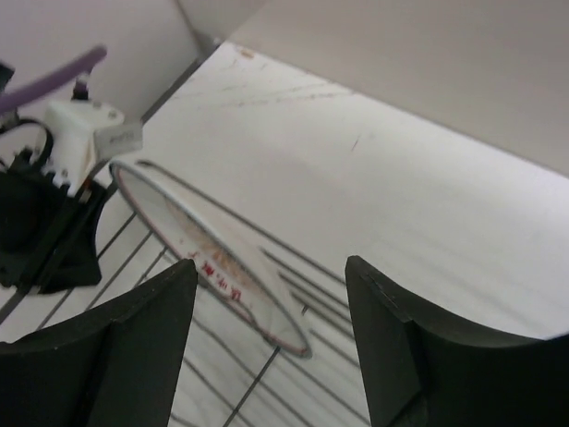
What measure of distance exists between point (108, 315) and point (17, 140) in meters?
0.546

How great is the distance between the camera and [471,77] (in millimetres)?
319

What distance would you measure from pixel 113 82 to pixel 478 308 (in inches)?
22.89

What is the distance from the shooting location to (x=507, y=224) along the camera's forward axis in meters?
0.333

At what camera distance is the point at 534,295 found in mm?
300

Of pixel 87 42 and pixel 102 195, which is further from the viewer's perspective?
pixel 87 42

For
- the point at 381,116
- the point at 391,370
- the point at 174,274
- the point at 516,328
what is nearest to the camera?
the point at 391,370

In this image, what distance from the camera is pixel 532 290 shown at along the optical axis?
30.2cm

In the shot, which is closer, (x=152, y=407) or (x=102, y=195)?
(x=152, y=407)

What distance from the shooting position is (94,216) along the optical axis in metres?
0.295

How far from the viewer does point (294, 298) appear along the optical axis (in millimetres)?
356

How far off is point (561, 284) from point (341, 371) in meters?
0.197

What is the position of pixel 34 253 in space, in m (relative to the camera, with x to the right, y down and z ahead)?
(-0.182, 0.029, 0.262)

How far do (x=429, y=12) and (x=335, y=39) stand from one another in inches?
4.99

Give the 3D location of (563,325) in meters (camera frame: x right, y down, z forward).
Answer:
(0.221, 0.089, 0.285)

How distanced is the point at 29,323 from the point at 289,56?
0.472m

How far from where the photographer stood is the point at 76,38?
1.643 feet

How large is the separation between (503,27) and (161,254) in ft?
1.270

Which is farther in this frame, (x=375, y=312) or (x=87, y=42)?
(x=87, y=42)

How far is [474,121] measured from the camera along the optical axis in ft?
1.176

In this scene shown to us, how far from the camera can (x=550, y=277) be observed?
30.3 cm

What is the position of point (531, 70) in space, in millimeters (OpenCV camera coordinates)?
(188, -109, 277)

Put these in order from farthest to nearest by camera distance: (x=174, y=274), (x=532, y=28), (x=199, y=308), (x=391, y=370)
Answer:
(x=199, y=308) → (x=532, y=28) → (x=174, y=274) → (x=391, y=370)
